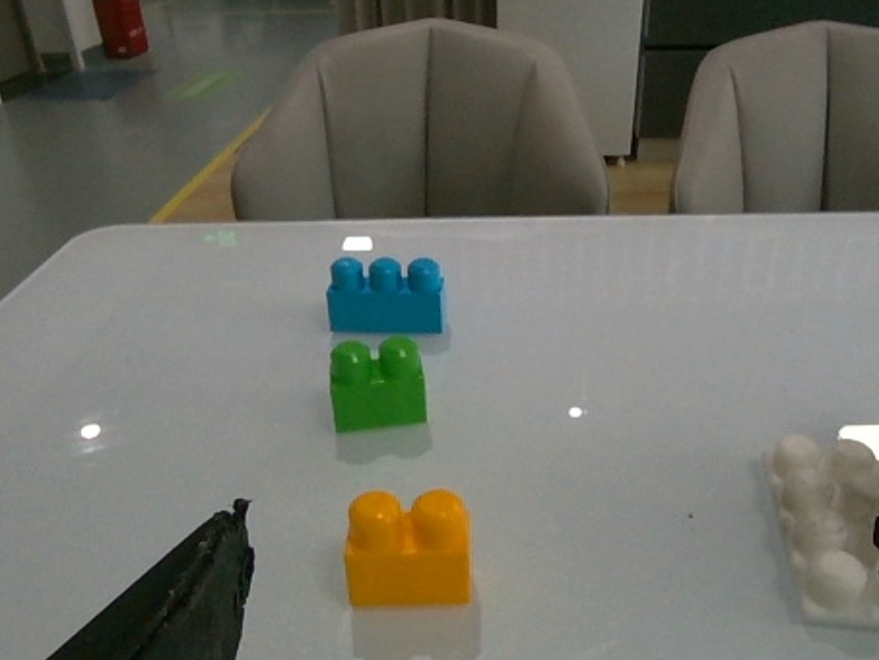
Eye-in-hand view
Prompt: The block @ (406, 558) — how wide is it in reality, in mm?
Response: 61 millimetres

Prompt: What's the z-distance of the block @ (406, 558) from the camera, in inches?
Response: 15.1 inches

